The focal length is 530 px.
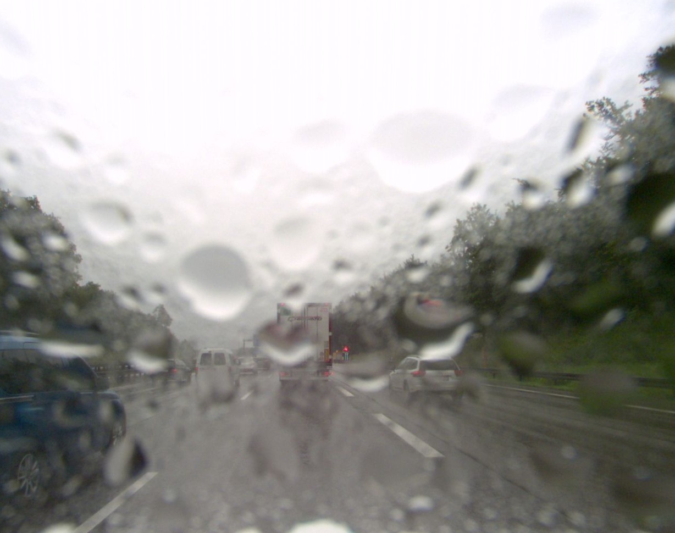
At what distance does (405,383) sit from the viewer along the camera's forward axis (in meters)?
17.0

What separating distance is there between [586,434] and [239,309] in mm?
17483

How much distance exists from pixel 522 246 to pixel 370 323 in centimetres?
2260

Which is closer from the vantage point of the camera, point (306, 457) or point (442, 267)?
point (306, 457)

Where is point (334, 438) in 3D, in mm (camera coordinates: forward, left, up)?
(24041, 192, -7921)

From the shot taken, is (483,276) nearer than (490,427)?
No

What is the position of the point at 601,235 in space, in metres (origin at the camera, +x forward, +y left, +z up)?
(32.27, -14.87, 1.54)

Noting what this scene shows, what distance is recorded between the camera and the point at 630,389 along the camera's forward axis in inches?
747

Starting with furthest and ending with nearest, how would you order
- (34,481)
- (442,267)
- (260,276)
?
1. (442,267)
2. (260,276)
3. (34,481)

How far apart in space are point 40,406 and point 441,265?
5057 cm

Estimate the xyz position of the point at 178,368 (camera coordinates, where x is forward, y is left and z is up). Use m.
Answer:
(28.88, 8.97, -5.67)

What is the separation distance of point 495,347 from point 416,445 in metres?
40.3

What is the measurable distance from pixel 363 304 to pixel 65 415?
19745 millimetres

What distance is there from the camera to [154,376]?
93.5 feet

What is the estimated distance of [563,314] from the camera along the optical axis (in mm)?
46404

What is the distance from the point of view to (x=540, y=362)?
32466 millimetres

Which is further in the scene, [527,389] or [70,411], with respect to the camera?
[527,389]

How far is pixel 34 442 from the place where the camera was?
5089 mm

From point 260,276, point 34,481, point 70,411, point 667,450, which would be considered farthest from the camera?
point 260,276

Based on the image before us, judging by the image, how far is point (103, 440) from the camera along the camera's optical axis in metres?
7.12

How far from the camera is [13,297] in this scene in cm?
7498

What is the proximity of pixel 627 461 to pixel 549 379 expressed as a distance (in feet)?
62.7

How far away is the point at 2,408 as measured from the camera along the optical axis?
4.64 m
